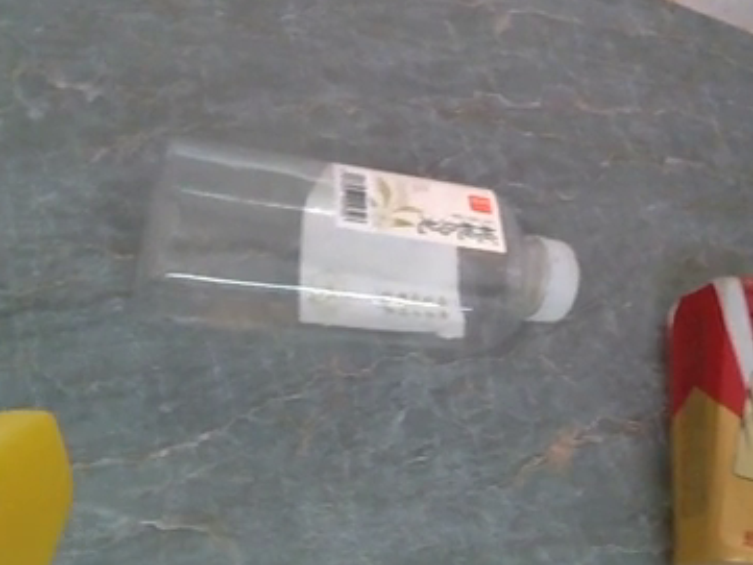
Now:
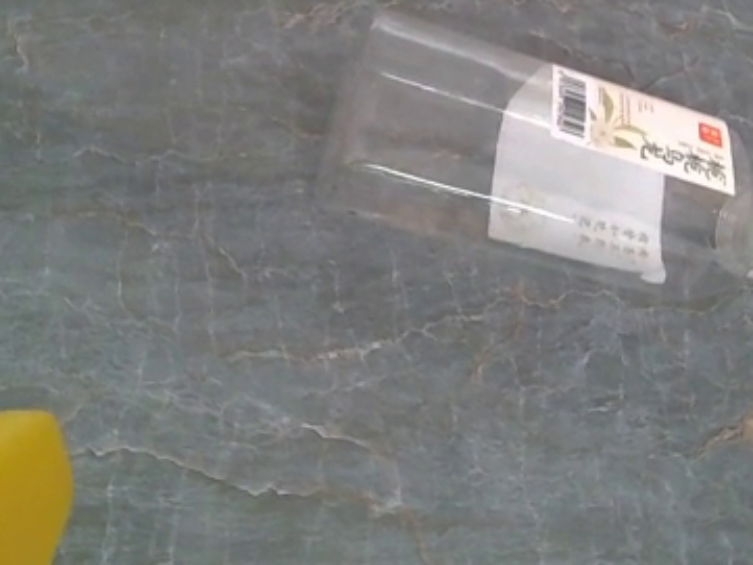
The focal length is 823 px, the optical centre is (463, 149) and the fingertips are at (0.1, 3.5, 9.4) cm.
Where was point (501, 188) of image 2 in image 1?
[308, 277]
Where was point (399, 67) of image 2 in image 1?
[199, 184]
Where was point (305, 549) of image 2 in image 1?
out of view
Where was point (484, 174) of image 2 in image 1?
[291, 267]
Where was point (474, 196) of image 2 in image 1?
[282, 288]
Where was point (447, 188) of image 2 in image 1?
[256, 285]
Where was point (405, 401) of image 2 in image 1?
[237, 482]
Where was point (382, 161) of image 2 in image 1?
[192, 270]
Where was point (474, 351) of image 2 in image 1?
[298, 426]
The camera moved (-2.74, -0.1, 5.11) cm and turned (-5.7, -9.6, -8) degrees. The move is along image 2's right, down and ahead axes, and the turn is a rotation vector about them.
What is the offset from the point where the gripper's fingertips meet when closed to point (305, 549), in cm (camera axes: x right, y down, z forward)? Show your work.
Same point in image 1: out of view, so can't triangulate
Estimated depth: about 26.0 cm
Right of the camera = (x - centre x) * depth / focal length = (305 - 463) * 26.0 / 823 = -5.0 cm
Down from the camera = (y - centre y) * depth / focal length = (549 - 149) * 26.0 / 823 = 12.6 cm
From the fingertips = (right, down, depth) - fingertips = (-5.0, 12.6, 26.0) - (0.1, 3.5, 9.4) = (-5.1, 9.1, 16.6) cm
Between the fingers? no
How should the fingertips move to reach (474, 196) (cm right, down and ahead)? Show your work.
Same point in image 1: (282, 288)
Lens distortion: small
Without the rotation = (282, 288) rotated by (5.7, 9.6, 8) degrees = (412, 187)
Shift in x = 412 - 474 = -62 px
Pixels from centre = 412 - 463 = -51 px
Depth = (focal length * move right - pixels from centre * move ahead) / shift = (823 * (-2.74) - (-51) * 5.11) / (-62) = (-2255.02 - (-260.61)) / (-62) = -1994.41 / (-62) = 32.2 cm
Right of the camera = (x - centre x) * depth / focal length = (474 - 463) * 32.2 / 823 = 0.4 cm
Down from the camera = (y - centre y) * depth / focal length = (196 - 149) * 32.2 / 823 = 1.8 cm
From the fingertips = (right, down, depth) - fingertips = (0.4, 1.8, 32.2) - (0.1, 3.5, 9.4) = (0.3, -1.7, 22.8) cm
Between the fingers? no
